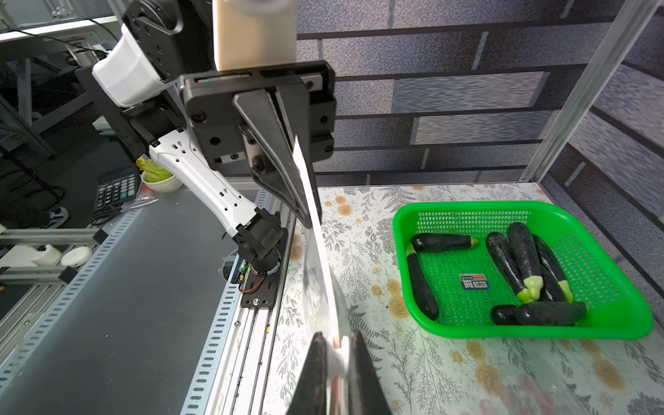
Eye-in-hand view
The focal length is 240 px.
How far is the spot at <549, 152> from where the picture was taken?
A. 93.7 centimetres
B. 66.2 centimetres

B.

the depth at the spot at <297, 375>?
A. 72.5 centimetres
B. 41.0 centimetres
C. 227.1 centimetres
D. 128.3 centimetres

B.

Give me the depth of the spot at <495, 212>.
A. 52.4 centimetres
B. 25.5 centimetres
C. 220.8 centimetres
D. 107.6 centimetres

A.

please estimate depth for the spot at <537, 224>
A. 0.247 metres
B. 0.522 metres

B.

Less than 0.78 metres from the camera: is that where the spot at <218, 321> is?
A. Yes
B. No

A.

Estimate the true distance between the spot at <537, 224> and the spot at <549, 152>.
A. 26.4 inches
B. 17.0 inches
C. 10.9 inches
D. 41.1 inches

C.

